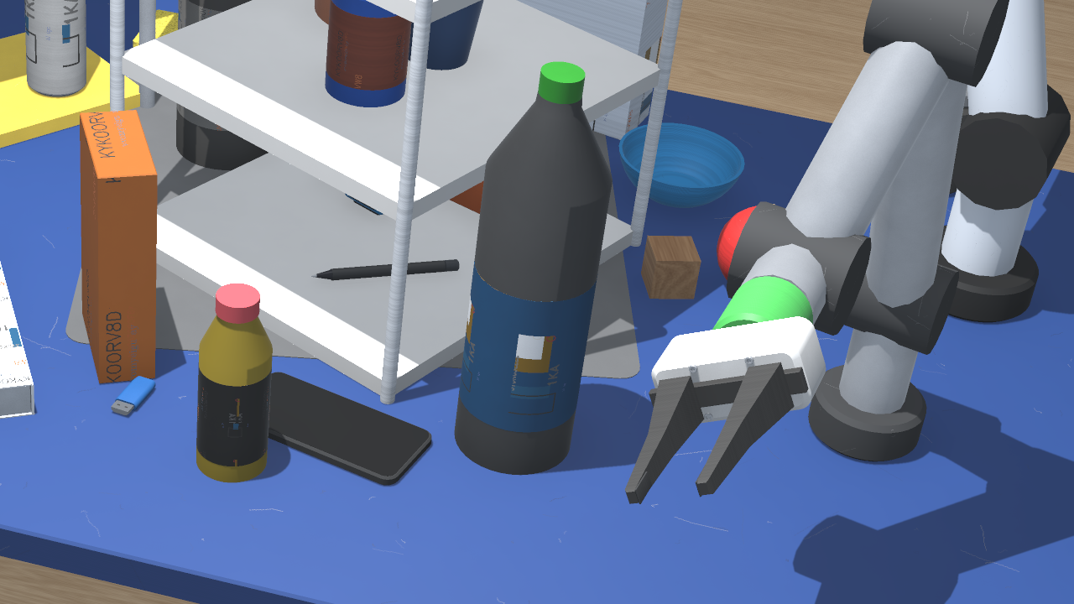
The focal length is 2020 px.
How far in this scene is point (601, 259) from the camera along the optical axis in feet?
5.67

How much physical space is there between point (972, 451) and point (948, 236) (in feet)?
0.77

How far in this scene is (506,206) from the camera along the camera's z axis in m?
1.37

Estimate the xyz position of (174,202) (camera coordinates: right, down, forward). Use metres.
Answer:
(-0.306, -0.084, 1.707)

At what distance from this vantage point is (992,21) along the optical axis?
1242 millimetres

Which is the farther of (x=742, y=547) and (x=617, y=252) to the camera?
(x=617, y=252)

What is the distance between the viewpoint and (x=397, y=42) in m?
1.53

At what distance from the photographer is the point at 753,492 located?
150.1cm

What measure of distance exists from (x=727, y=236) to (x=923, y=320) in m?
0.26

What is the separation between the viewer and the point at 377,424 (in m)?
1.50

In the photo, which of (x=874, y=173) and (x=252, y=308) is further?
(x=252, y=308)

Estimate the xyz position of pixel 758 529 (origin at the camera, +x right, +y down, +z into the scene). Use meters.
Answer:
(0.161, 0.165, 1.466)

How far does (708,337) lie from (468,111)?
0.46m

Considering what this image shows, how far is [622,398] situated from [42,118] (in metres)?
0.60

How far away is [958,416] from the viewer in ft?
5.28

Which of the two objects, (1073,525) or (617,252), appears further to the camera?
(617,252)

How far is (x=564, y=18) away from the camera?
1877 millimetres
